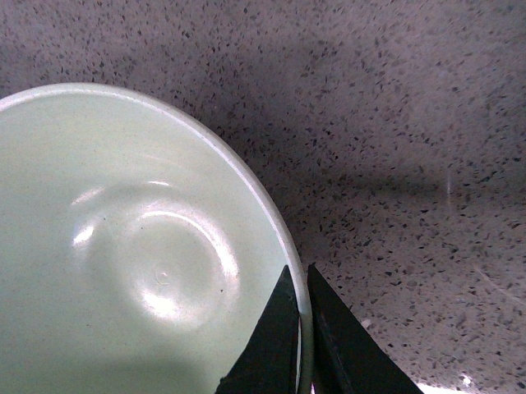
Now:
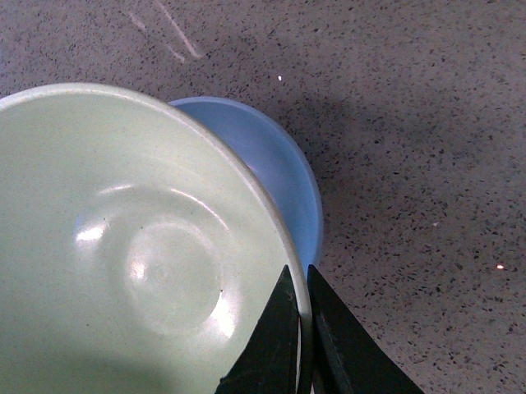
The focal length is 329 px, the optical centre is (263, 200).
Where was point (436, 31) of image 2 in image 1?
out of view
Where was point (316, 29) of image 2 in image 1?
out of view
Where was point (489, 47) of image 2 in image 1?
out of view
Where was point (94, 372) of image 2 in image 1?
out of view
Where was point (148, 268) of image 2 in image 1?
moved
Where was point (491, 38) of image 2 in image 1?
out of view
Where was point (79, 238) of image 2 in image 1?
moved
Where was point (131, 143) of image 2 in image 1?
moved
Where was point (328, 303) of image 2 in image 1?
on the gripper
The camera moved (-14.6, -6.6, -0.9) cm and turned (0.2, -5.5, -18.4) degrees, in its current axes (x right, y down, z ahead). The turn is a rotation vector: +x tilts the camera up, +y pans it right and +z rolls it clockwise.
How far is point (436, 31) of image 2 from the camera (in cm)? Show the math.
In image 1: out of view, so can't triangulate
Depth by eye ≈ 19.5 cm
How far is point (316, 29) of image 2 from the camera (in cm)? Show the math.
In image 1: out of view, so can't triangulate
Depth by eye ≈ 21.5 cm
